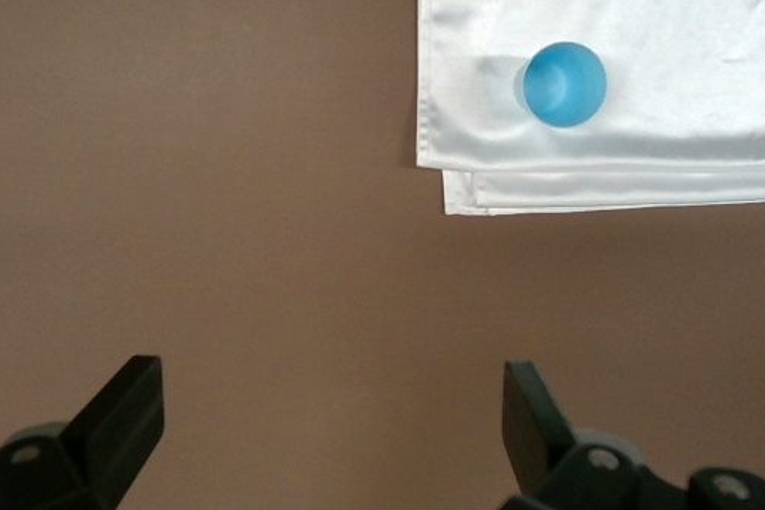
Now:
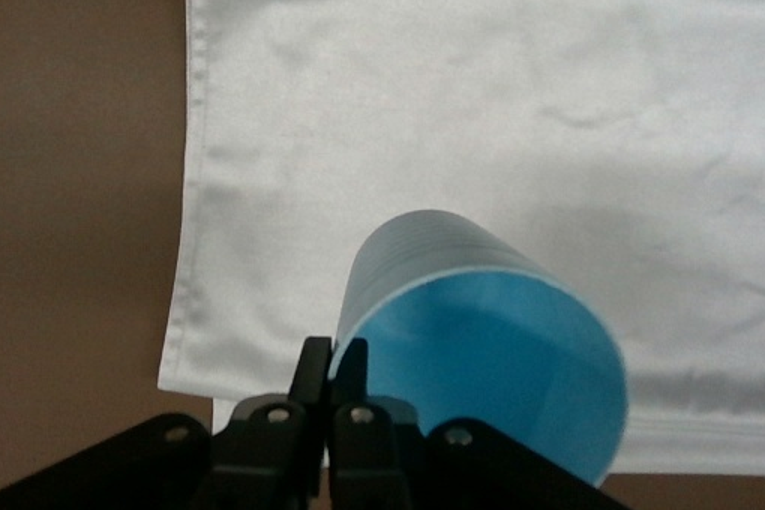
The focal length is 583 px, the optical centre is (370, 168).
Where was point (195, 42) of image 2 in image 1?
out of view
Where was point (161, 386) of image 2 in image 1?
[419, 163]
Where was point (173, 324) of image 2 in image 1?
[421, 126]
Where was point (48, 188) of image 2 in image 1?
[333, 49]
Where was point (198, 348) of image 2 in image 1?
[439, 140]
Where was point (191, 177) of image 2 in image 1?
[424, 34]
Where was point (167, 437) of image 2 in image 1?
on the gripper
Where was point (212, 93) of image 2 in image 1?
out of view
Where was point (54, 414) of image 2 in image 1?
[346, 193]
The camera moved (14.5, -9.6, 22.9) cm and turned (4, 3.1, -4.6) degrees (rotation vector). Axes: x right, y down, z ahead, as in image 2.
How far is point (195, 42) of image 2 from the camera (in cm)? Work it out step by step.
Match in image 1: out of view, so can't triangulate
Depth ≈ 35.9 cm
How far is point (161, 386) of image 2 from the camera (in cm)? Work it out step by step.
Match in image 1: (419, 163)
Lens distortion: small
Without the rotation = (419, 163) rotated by (-4, -3.1, 4.6) degrees = (386, 206)
Shift in x = 386 − 161 = 225 px
Pixels from centre = 386 − 370 = 16 px
Depth = (focal length × move right − pixels from centre × move ahead) ÷ shift = (583 × 14.5 − 16 × 22.9) ÷ 225 = (8453.5 − 366.4) ÷ 225 = 8087.1 ÷ 225 = 35.9 cm
